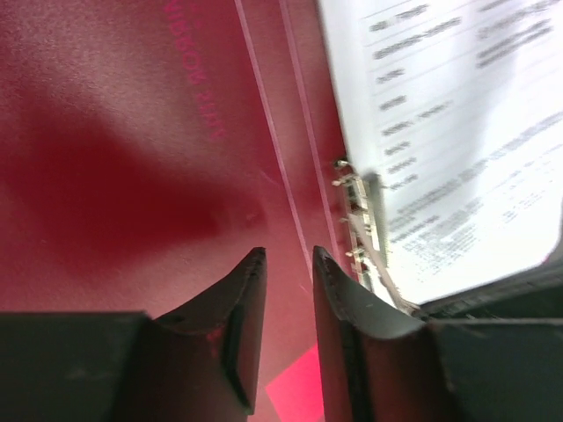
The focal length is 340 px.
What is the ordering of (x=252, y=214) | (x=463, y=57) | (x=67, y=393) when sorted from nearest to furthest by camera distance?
(x=67, y=393) < (x=252, y=214) < (x=463, y=57)

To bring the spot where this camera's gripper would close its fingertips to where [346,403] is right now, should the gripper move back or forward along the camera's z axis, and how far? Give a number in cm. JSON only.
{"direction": "back", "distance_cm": 8.0}

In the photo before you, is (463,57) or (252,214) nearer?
(252,214)

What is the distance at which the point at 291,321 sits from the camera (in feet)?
0.679

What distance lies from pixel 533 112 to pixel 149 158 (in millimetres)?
254

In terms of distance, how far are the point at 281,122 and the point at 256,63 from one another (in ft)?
0.088

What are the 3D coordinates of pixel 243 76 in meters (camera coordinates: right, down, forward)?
(-0.017, -0.054, 0.137)

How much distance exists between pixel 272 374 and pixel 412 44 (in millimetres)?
204

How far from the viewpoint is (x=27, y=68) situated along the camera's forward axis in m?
0.103

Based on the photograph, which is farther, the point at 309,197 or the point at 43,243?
the point at 309,197

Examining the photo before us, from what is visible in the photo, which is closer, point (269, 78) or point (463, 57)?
point (269, 78)

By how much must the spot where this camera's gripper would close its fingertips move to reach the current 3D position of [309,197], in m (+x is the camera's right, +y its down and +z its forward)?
(0.011, -0.026, 0.028)

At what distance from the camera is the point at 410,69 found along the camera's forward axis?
0.568 ft

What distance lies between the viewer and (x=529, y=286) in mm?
138

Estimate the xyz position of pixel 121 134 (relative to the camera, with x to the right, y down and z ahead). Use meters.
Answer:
(-0.059, -0.028, 0.123)

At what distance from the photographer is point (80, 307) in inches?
5.48

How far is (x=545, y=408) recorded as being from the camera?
1.12 inches

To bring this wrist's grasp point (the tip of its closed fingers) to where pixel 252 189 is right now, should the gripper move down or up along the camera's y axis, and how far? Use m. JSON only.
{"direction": "up", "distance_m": 0.029}

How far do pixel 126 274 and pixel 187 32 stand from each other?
99 mm

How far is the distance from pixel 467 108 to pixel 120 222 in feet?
0.652

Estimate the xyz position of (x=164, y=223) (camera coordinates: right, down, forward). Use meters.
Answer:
(-0.051, 0.005, 0.144)

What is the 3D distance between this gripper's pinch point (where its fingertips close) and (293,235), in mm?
33

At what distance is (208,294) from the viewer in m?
0.093

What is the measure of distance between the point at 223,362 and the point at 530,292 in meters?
0.134

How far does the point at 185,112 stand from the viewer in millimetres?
132

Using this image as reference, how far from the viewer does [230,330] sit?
69 millimetres

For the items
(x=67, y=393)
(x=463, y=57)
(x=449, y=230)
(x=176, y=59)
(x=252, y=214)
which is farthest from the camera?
(x=449, y=230)
